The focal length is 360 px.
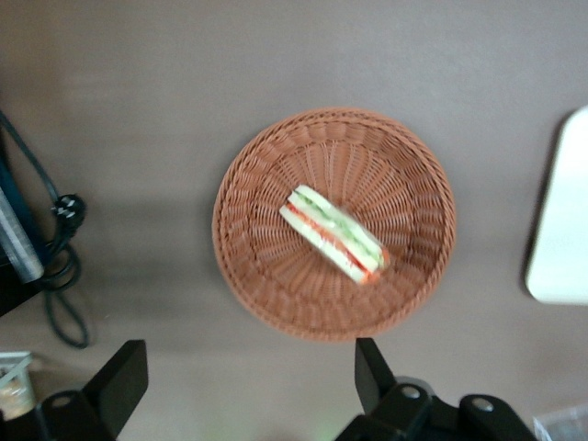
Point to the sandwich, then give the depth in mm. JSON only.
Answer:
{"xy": [334, 234], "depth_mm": 388}

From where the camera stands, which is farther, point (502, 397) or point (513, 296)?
point (502, 397)

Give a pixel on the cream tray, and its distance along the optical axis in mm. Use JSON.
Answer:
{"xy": [562, 231], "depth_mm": 487}

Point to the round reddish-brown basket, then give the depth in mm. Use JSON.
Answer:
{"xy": [265, 276], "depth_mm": 484}

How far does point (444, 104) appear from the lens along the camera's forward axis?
1.456 ft

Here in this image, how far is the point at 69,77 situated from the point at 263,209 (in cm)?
28.4

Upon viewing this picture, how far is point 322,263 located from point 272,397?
244 mm

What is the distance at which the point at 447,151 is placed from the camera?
0.46 metres

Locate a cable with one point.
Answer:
(61, 276)

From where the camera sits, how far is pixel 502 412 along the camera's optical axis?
0.306ft

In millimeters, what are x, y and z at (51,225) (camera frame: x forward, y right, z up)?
(475, -328, 0)

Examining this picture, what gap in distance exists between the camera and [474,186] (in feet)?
1.55

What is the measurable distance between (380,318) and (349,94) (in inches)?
11.40

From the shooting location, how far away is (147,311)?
1.695ft

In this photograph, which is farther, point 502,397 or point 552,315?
point 502,397

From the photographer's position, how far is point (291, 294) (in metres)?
0.49

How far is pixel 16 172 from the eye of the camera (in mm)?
456

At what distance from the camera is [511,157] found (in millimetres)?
463

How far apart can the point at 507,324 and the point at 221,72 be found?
536 mm

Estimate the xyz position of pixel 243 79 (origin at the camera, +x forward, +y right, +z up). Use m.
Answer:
(0.433, -0.064, 0.178)

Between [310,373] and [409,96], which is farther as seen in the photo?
[310,373]
